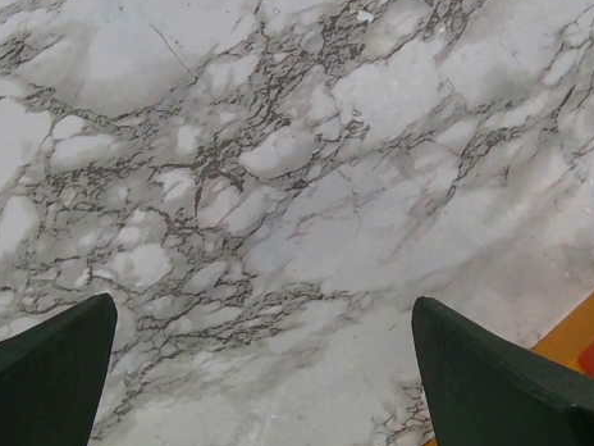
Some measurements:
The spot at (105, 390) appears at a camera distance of 26.6 cm.
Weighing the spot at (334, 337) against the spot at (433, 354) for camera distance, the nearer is the spot at (433, 354).
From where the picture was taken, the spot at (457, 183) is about 27.5 cm away.
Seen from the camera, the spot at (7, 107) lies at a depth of 25.6 cm.
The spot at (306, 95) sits 26.7 cm from the camera.
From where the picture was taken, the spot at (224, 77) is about 26.4 cm away.
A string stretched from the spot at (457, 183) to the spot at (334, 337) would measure 10.7 cm.
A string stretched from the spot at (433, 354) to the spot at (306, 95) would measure 17.3 cm.
